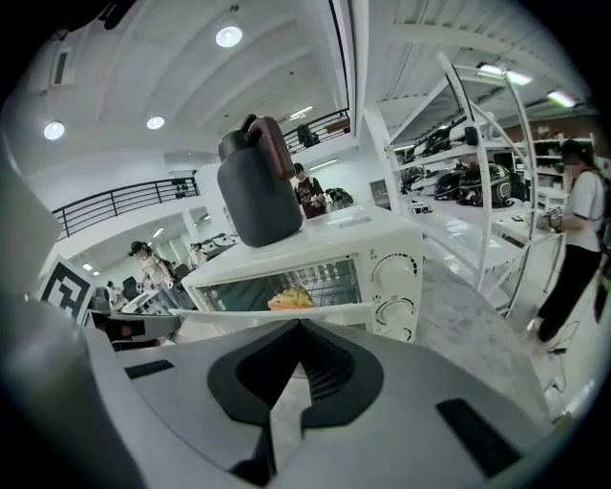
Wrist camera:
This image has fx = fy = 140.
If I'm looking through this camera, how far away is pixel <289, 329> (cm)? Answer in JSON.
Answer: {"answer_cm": 8.9}
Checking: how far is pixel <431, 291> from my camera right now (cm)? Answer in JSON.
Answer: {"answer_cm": 31.4}
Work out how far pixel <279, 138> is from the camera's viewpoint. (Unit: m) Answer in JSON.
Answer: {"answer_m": 0.167}
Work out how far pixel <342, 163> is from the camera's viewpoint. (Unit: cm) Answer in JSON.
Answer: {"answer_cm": 475.0}
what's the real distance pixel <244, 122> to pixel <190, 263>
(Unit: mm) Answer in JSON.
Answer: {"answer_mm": 4446}
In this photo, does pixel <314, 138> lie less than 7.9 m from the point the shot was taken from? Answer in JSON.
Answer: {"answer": true}
